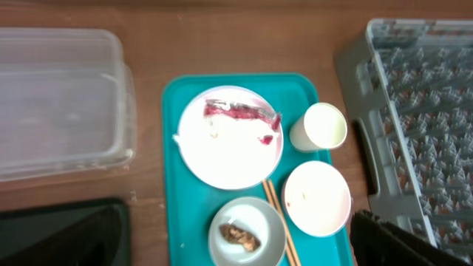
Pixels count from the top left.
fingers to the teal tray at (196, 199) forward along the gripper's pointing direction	0.24 meters
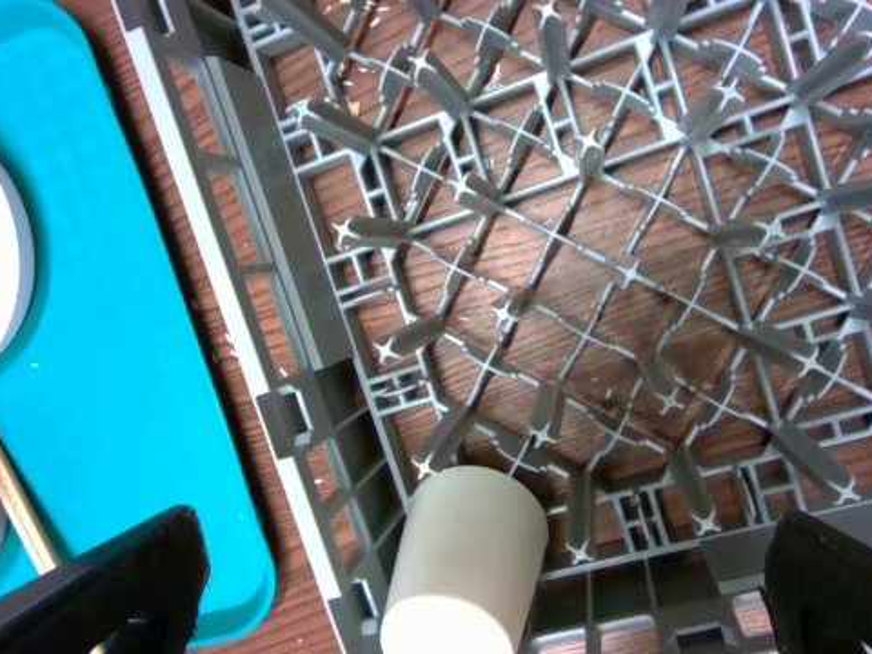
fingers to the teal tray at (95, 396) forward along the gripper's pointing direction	0.25 meters
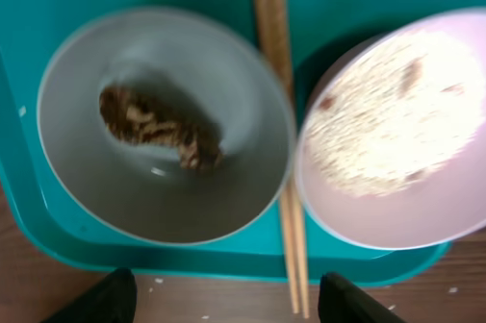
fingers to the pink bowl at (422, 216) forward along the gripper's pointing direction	0.08 meters
